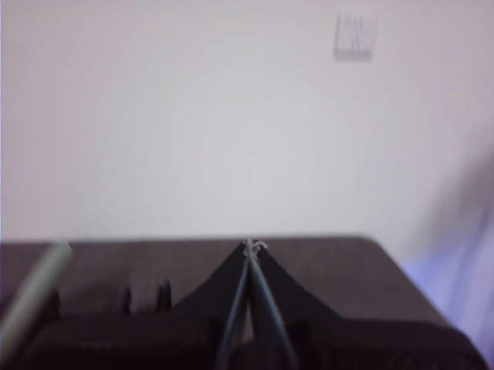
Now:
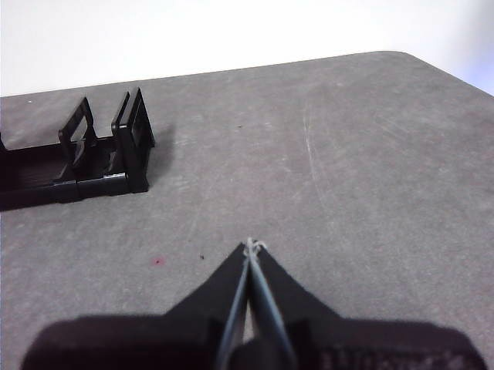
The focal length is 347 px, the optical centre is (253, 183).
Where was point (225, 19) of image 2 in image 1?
[237, 201]
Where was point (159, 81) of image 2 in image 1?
[178, 240]
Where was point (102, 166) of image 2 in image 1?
hidden
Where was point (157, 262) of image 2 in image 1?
out of view
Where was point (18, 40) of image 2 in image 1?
[75, 200]
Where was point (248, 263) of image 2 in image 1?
on the gripper
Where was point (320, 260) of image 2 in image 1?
out of view
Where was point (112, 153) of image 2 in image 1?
hidden
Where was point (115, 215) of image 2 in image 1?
out of view
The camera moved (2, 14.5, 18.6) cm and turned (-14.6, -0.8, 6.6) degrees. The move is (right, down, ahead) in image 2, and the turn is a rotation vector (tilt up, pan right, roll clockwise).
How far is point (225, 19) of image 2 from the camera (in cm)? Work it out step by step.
In image 1: (237, 201)
Lens distortion: small
Without the rotation = (237, 201) rotated by (14.6, 0.8, -6.6) degrees = (239, 113)
Disparity in y = 113 - 19 = 94 px
Pixels from centre = 113 - 183 = -70 px
Depth = (focal length · move down - pixels from centre · move ahead) / disparity = (347 · 14.5 - (-70) · 18.6) / 94 = (5031.5 - (-1302)) / 94 = 6333.5 / 94 = 67.4 cm
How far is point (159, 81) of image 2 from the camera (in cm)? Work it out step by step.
In image 1: (178, 240)
Lens distortion: small
Without the rotation = (178, 240) rotated by (14.6, 0.8, -6.6) degrees = (186, 159)
Disparity in y = 159 - 81 = 78 px
Pixels from centre = 159 - 183 = -24 px
Depth = (focal length · move down - pixels from centre · move ahead) / disparity = (347 · 14.5 - (-24) · 18.6) / 78 = (5031.5 - (-446.4)) / 78 = 5477.9 / 78 = 70.2 cm
